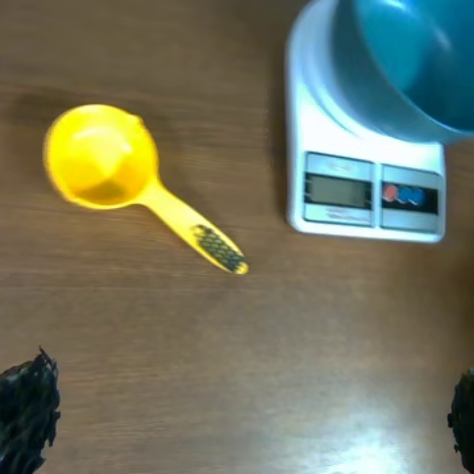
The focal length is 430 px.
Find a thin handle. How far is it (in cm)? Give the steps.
Position in the image: (181, 217)
Opposite edges: (148, 190), (246, 272)
Size in the image = √((246 - 148)² + (272 - 190)²) = 128 px
True size ≈ 9.3 cm
Depth = focal length × true size / size in the image = 430 × 9.3 / 128 = 31.2 cm
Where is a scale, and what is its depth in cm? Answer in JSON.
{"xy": [365, 177], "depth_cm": 35.7}
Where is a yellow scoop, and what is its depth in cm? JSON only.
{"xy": [99, 142], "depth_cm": 28.2}
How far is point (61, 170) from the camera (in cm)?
26.6
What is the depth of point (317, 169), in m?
0.339
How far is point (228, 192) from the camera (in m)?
0.327
